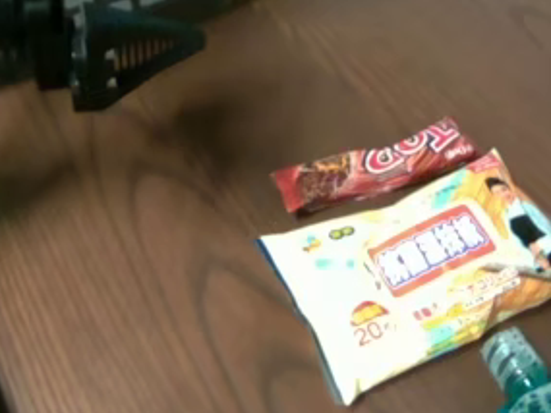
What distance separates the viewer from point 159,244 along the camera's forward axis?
49.1cm

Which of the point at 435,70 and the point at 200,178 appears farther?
the point at 435,70

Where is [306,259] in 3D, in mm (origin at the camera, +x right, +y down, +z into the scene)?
(22, 37, 448)

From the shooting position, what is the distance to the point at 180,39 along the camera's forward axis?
14.49 inches

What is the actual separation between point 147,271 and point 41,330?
8.5cm

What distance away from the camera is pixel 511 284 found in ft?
1.417

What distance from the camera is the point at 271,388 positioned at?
1.380ft

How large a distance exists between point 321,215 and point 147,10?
0.281 meters

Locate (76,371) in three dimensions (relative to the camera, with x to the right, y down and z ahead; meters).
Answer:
(-0.134, 0.111, 0.425)

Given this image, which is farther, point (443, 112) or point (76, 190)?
point (443, 112)

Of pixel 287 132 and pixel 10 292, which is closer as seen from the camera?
pixel 10 292

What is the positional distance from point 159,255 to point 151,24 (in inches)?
7.64

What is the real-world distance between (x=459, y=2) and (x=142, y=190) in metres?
0.434

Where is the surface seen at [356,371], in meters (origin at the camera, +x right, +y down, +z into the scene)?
(0.052, 0.106, 0.410)

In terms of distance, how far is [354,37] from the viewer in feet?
2.179

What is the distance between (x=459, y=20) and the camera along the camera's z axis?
69.1 centimetres

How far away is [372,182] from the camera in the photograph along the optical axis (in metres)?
0.517

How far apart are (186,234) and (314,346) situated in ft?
0.443

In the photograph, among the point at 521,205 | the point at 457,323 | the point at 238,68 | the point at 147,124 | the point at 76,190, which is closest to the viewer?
the point at 457,323

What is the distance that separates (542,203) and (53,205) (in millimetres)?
407

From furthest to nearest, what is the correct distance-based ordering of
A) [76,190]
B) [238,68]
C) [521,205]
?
[238,68], [76,190], [521,205]

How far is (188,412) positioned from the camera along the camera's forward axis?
41.0 cm

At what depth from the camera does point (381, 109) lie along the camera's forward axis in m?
0.595
